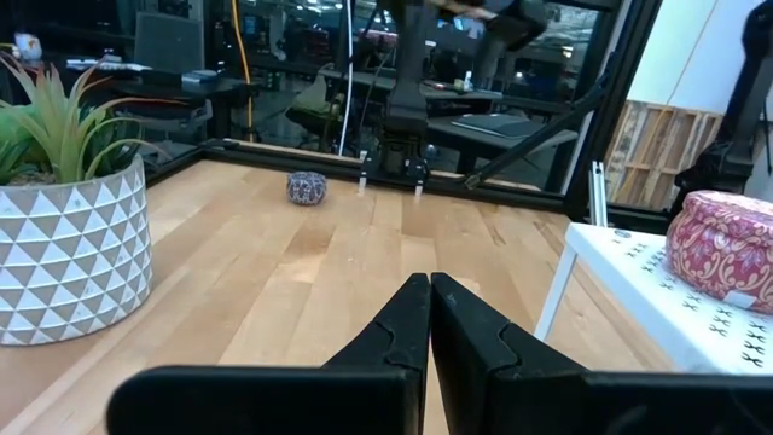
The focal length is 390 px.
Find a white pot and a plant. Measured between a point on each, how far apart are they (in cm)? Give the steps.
White pot: at (76, 273), depth ≈ 28.3 cm
Plant: at (63, 126), depth ≈ 26.8 cm
Offset in the image plane ≈ 10.4 cm
Depth offset = 28.3 - 26.8 = 1.5 cm
Straight-line distance = sqrt(offset in the image plane^2 + depth offset^2) = sqrt(10.4^2 + 1.5^2) = 10.5 cm
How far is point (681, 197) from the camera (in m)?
0.796
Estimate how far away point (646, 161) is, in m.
3.362
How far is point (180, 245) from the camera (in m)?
0.451
